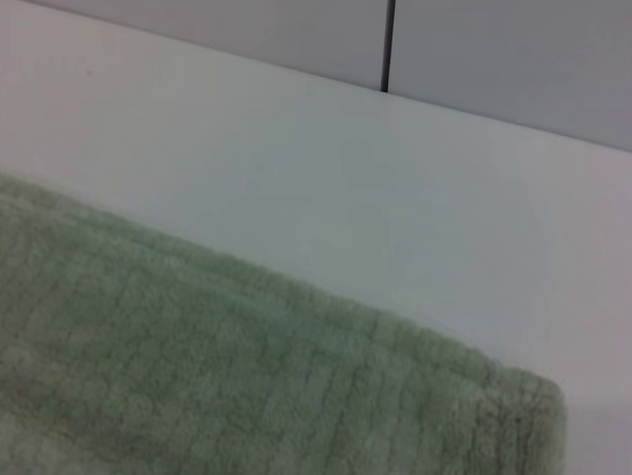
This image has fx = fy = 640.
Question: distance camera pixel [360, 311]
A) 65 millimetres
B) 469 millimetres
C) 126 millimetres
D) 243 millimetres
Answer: D) 243 millimetres

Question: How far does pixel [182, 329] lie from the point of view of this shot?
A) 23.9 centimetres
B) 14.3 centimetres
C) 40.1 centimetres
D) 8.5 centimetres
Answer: A) 23.9 centimetres

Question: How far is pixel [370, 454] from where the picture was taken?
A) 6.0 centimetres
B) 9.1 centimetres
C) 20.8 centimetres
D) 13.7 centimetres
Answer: C) 20.8 centimetres

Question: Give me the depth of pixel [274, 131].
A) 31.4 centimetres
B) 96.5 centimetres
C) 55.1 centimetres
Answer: A) 31.4 centimetres

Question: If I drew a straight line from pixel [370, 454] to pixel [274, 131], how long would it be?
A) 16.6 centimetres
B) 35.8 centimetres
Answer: A) 16.6 centimetres

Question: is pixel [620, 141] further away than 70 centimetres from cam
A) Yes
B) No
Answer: B) No

